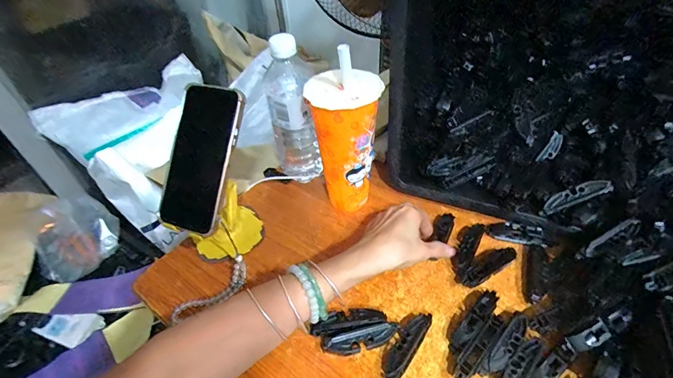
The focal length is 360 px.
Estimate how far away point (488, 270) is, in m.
0.405
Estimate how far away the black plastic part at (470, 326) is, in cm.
36.8
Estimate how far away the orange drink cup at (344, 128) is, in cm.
44.7
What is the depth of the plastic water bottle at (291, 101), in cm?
50.7
